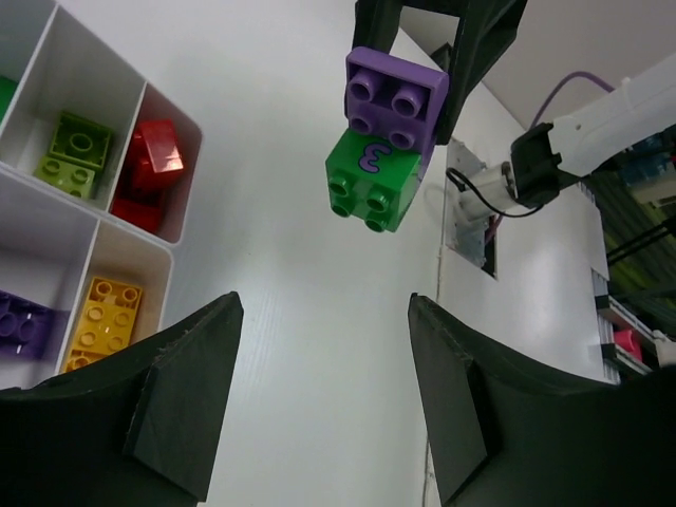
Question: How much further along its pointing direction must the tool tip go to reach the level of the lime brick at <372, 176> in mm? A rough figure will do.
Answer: Roughly 36 mm.

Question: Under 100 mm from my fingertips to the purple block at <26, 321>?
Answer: No

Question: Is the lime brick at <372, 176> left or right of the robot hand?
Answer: I'm going with right.

